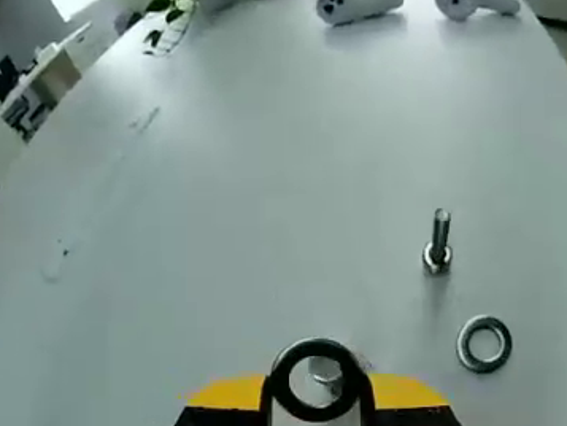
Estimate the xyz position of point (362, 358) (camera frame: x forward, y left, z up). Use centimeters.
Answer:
(19.3, -4.9, -9.1)

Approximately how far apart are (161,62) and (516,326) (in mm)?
716

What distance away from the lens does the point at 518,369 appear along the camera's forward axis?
151 millimetres

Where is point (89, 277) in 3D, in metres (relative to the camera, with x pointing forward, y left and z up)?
(0.325, 0.217, -0.068)

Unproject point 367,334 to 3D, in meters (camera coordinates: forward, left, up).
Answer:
(0.202, -0.053, -0.078)

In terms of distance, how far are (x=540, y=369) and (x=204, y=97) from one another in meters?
0.481

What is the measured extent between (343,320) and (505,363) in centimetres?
11.2

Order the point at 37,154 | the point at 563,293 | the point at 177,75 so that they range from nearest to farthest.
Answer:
the point at 563,293 → the point at 177,75 → the point at 37,154

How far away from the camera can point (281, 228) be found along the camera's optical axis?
0.896 ft

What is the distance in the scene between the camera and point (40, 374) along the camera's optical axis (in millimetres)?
275

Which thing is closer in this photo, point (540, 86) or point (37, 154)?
point (540, 86)

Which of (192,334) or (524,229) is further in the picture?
(192,334)

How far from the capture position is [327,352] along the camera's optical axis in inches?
4.93

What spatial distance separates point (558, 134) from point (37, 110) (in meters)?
4.694

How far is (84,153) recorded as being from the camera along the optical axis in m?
0.508

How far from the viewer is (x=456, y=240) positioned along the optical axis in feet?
0.703

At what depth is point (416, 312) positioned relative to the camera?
19.8 centimetres

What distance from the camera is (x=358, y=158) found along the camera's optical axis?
0.287 metres

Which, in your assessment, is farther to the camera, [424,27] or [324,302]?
[424,27]

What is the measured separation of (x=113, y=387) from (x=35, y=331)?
0.176 m

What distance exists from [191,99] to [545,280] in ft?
1.550

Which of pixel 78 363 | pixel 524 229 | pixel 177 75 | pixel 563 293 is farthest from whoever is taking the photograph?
pixel 177 75

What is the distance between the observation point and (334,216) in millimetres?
261
